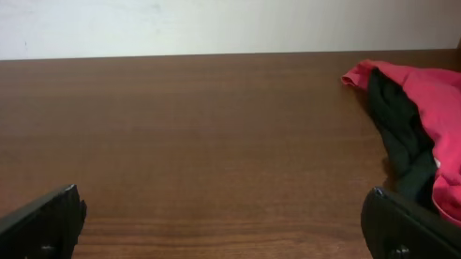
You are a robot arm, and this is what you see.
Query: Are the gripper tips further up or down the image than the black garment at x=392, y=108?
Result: Down.
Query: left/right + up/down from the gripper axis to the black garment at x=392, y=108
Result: Right 22.1 centimetres, then down 11.6 centimetres.
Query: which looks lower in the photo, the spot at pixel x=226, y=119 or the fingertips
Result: The fingertips.
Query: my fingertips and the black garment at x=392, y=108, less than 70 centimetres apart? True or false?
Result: True.
